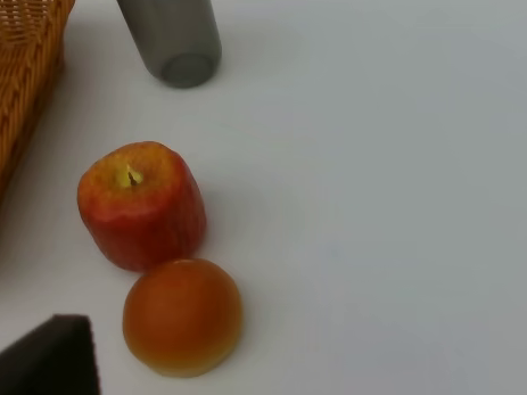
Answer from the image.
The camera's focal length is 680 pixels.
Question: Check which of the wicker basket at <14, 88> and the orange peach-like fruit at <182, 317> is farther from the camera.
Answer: The wicker basket

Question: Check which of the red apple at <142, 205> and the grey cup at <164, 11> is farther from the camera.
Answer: The grey cup

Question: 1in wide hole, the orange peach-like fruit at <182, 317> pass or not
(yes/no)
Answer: No

